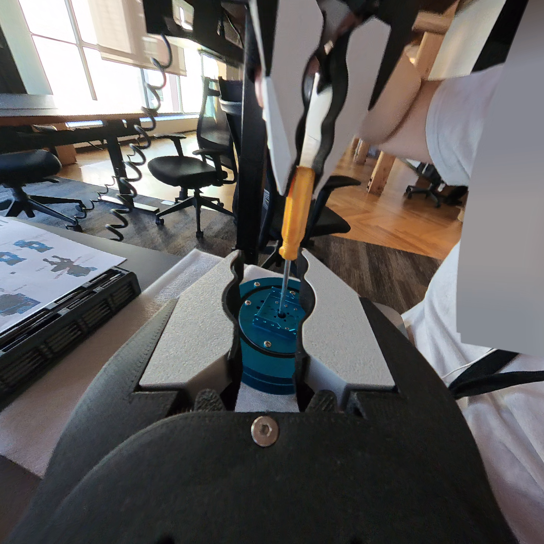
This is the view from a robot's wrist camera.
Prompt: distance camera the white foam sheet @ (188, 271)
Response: about 37.3 centimeters

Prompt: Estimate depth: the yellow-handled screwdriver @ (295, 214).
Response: about 16.7 centimeters

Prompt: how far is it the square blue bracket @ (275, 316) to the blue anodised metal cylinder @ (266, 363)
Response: about 4.9 centimeters

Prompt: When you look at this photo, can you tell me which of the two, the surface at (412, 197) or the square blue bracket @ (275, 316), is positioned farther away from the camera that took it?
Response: the surface at (412, 197)

